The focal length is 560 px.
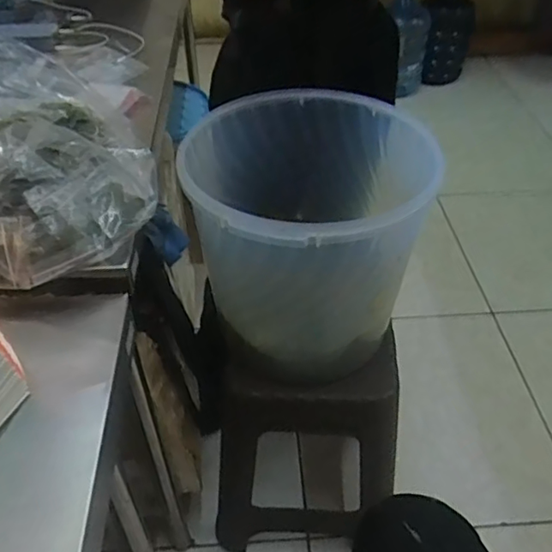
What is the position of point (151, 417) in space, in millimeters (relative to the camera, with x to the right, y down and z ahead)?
(-187, 213, 837)

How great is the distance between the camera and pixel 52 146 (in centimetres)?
56.2

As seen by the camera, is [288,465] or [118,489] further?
[288,465]

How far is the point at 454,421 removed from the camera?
53.16 inches

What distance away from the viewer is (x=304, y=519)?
1.054 meters

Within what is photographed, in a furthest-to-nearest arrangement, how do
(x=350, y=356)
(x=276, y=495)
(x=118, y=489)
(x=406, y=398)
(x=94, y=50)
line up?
1. (x=406, y=398)
2. (x=276, y=495)
3. (x=94, y=50)
4. (x=350, y=356)
5. (x=118, y=489)

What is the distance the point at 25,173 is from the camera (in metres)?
0.539

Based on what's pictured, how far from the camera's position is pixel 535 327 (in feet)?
5.223

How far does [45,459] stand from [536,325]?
1482 millimetres

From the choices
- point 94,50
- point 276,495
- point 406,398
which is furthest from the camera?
point 406,398

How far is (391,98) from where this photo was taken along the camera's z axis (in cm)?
100.8

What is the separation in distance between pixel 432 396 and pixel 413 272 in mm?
510

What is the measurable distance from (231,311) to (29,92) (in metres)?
0.387

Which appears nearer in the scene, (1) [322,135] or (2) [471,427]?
(1) [322,135]

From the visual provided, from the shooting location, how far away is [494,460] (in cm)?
129.4

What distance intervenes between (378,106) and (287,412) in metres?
0.486

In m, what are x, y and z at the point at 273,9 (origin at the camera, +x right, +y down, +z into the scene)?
(-0.003, -0.416, 0.870)

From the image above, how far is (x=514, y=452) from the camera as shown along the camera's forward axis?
1.305m

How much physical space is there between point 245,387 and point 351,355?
0.172 meters

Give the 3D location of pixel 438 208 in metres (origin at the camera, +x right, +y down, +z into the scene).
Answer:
(0.593, -0.246, 2.032)

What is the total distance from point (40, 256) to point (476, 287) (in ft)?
4.839

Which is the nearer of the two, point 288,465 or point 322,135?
point 322,135

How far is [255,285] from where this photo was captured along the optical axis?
2.420 feet
